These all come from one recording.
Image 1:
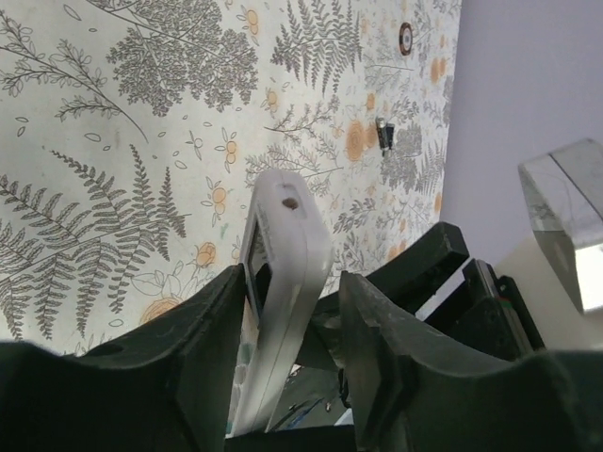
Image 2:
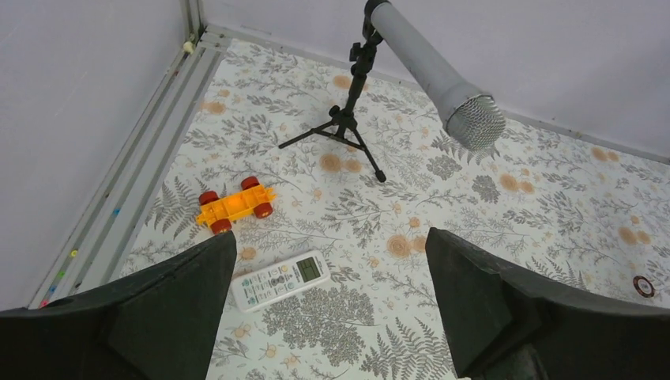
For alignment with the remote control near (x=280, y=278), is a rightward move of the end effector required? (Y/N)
N

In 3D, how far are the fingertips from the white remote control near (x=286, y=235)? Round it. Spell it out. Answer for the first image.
four centimetres

